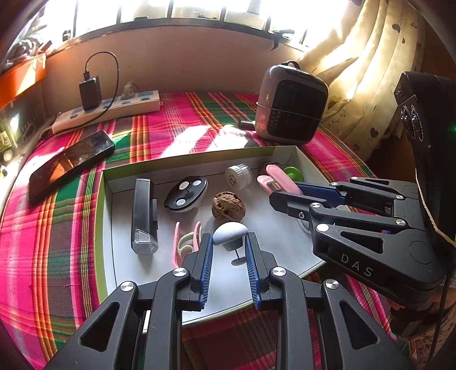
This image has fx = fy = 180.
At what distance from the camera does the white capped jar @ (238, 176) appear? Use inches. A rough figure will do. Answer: 7 in
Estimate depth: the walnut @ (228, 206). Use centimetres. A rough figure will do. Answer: 15 cm
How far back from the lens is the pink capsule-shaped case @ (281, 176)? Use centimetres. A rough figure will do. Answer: 15 cm
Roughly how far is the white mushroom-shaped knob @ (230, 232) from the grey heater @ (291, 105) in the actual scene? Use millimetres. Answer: 221 mm
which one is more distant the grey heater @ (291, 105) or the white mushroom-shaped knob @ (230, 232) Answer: the grey heater
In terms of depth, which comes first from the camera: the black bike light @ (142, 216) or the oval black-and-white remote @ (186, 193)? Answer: the black bike light
